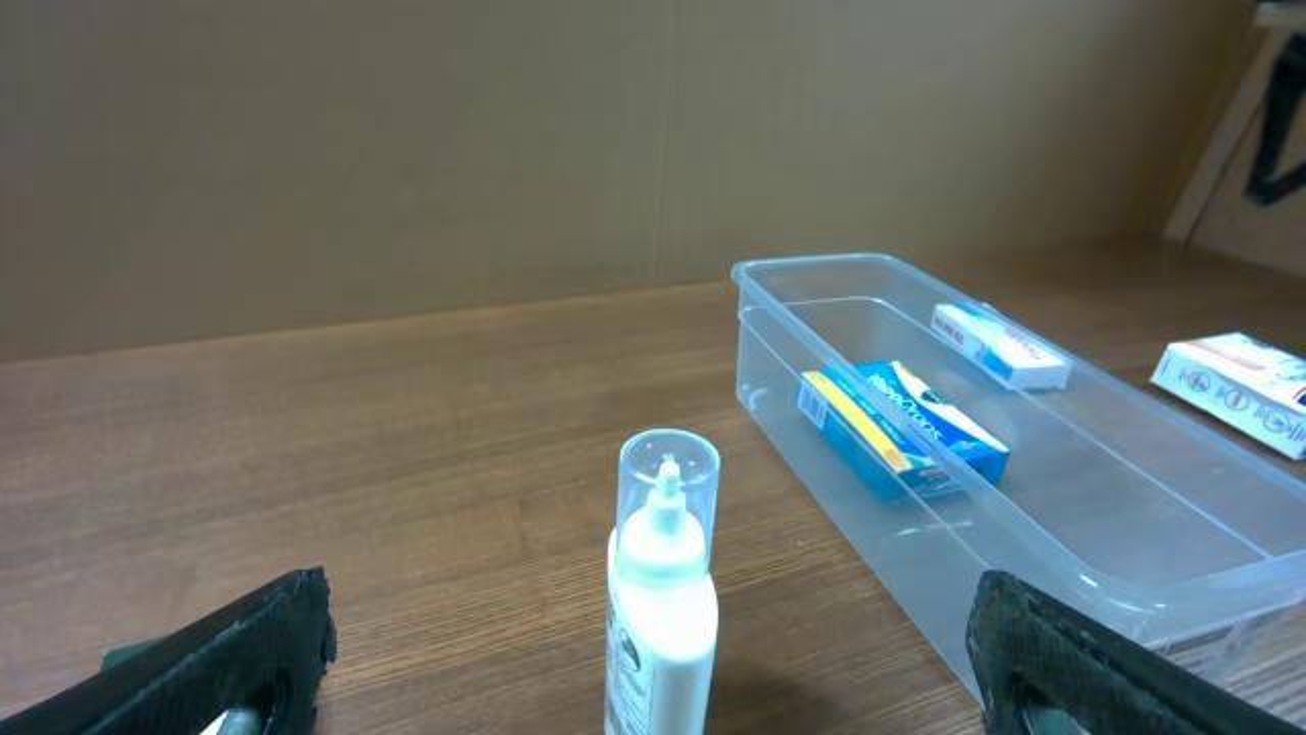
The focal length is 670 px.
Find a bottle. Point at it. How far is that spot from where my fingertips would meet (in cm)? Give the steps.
Where the fingertips would meet: pixel (648, 603), depth ≈ 9.5 cm
Bottle: pixel (668, 468), depth ≈ 19.0 cm
Forward = object depth - fingertip depth = 19.0 - 9.5 = 9.5 cm
Right of the fingertips ≈ 0.5 cm
Down from the fingertips ≈ -0.5 cm
Distance = √(forward² + right² + down²) = √(9.5² + 0.5² + (-0.5)²) = 9.5 cm
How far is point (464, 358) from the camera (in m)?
0.529
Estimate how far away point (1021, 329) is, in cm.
38.9
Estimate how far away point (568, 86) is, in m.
0.546
